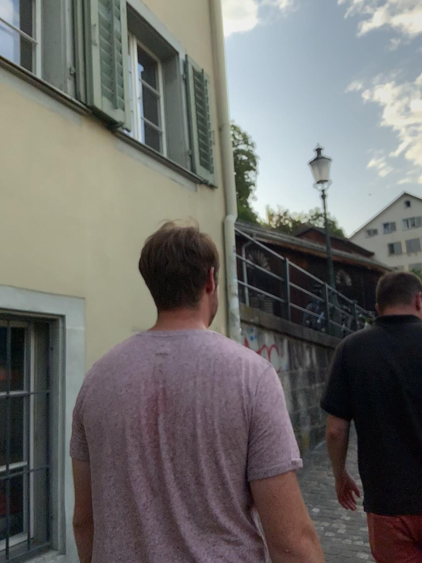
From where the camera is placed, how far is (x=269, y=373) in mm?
1108

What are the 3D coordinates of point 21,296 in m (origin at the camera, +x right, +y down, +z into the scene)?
(-1.02, 0.08, 2.79)

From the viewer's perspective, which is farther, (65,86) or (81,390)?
(65,86)

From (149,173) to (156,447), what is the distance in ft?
11.1

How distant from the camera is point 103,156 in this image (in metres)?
3.63

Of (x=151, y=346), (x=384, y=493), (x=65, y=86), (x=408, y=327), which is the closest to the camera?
(x=151, y=346)

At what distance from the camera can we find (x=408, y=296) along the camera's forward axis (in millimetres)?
1963

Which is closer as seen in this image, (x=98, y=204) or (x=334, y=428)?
(x=334, y=428)

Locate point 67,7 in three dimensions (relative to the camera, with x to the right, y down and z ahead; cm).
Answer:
(-96, -184, 347)

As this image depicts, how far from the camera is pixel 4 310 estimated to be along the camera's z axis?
9.40 ft

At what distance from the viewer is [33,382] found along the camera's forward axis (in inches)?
122

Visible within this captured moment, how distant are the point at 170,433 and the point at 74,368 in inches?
86.3

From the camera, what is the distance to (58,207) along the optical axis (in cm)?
316

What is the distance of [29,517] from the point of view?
2.94 meters

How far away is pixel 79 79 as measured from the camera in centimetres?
344

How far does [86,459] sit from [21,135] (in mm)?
2379

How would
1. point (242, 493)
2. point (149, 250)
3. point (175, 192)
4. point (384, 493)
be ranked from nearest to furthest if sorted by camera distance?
point (242, 493) < point (149, 250) < point (384, 493) < point (175, 192)

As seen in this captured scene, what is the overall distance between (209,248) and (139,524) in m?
0.62

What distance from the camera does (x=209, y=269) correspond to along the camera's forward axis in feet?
4.05

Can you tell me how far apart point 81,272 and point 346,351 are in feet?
6.29

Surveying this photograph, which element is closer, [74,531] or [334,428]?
[74,531]

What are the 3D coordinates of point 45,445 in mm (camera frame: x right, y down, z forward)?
(-986, 977, 3095)

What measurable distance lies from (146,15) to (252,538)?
4.37 metres
